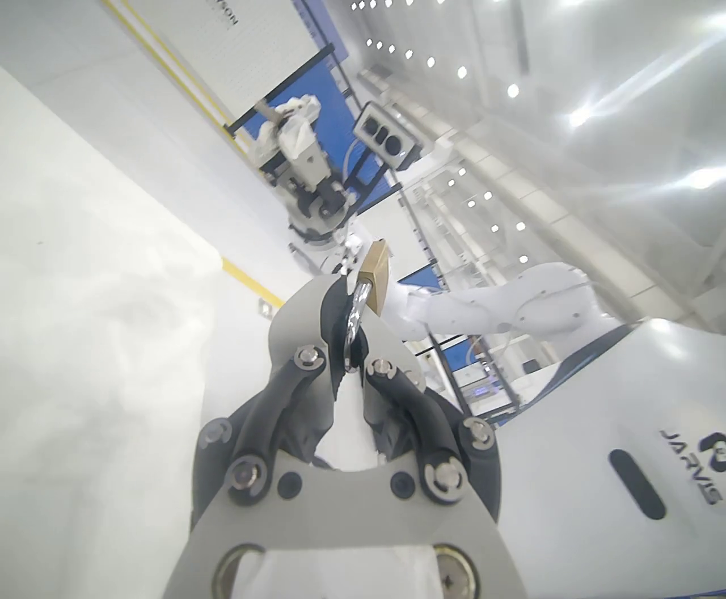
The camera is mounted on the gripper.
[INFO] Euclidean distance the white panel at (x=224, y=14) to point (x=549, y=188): 5.510m
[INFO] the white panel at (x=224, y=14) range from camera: 1.877m
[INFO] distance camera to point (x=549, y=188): 4.872m
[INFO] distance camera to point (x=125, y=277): 0.329m
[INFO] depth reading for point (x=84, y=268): 0.287m
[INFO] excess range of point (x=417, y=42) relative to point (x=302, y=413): 5.673m
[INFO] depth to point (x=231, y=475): 0.060m
